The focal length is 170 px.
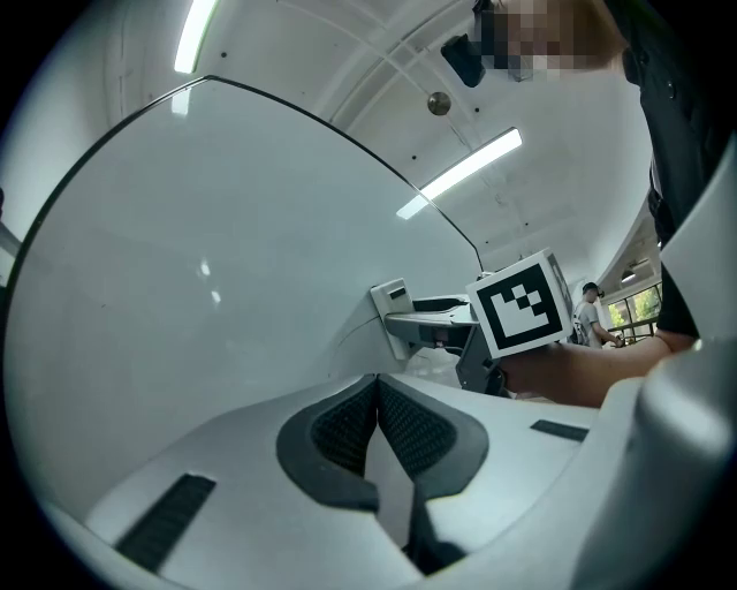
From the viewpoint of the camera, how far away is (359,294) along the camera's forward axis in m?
0.256

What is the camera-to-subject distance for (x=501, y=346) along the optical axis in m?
0.118

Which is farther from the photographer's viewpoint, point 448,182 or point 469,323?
point 448,182

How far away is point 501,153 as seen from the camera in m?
1.193

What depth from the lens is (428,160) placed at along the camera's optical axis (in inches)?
82.10

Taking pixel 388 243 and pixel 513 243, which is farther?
pixel 513 243

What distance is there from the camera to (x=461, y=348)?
16.4cm

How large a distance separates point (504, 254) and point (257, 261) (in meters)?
5.472

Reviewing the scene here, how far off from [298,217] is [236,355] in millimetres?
189

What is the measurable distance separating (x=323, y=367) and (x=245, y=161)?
0.995ft

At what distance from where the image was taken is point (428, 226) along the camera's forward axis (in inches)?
20.29

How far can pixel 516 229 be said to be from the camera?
3.284 metres

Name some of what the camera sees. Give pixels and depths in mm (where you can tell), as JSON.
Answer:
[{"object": "board", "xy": [197, 278]}, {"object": "eraser", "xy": [395, 309], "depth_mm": 240}]

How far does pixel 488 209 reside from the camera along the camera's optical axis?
9.387 ft

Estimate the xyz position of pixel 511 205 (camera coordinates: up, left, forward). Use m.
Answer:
(1.730, -2.832, 2.691)

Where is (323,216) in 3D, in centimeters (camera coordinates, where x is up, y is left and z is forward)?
(11.8, 7.3, 25.2)

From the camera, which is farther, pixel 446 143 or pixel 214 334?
pixel 446 143

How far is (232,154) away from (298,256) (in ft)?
0.629
